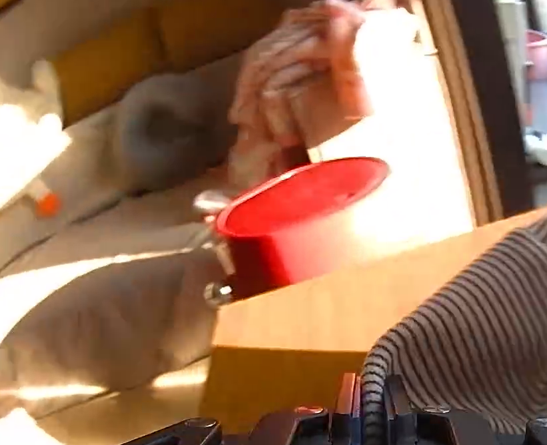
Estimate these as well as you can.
The wooden table at (313, 313) has a depth from the camera of 0.393 meters.
The spot at pixel (340, 339) sits 0.347 meters from the camera.
Going straight from the spot at pixel (340, 339) to the wooden table at (313, 313) covers 0.050 meters.
How much farther the spot at pixel (272, 141) is than the spot at pixel (270, 185) from the camera: 0.220 meters.
The spot at pixel (234, 132) lies at a distance from the red pot at (306, 219) of about 0.850 meters.
The depth of the red pot at (306, 219) is 0.513 meters.
The z-distance from the camera to the spot at pixel (64, 45) is 1.512 meters.
